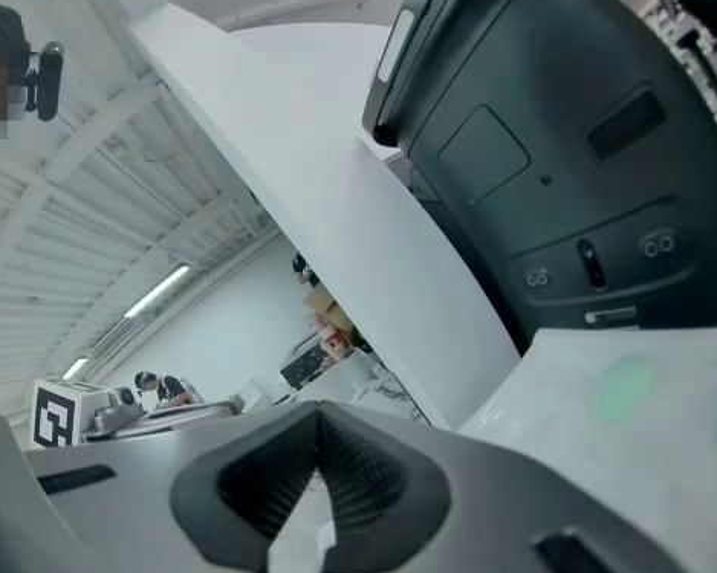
Relative to the spot at pixel x=149, y=173, how far back does the spot at pixel x=121, y=365 sit? Don't use digits.

one hundred thirty-eight centimetres

Depth reading at the spot at pixel x=181, y=144? Don't use digits.

one hundred forty-eight centimetres

Could you estimate how far the spot at pixel x=150, y=188 is from the camera? Don't use digits.

one hundred fifty-six centimetres

Please determine how far apart the spot at pixel x=150, y=188 and the spot at pixel x=181, y=144 are. Don't use digits.

fifty-four centimetres

